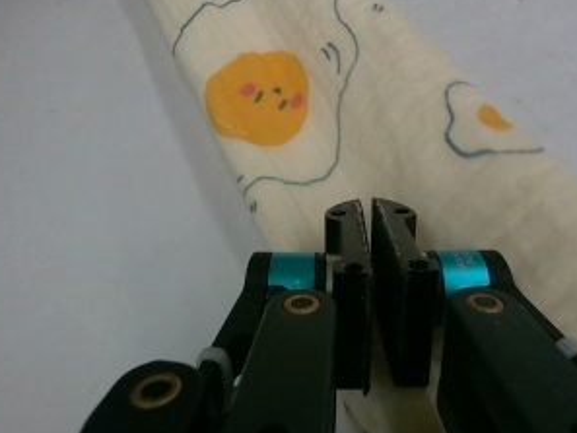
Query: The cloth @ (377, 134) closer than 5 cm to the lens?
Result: No.
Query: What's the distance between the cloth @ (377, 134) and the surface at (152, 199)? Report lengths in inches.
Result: ~3.1 in.
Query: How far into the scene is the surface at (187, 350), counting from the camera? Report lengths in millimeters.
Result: ~115 mm.
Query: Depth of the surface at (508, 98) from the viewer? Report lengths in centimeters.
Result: ~12.4 cm.
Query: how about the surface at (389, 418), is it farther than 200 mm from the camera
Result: No.
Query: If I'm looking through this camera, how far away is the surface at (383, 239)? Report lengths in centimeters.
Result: ~8.9 cm.
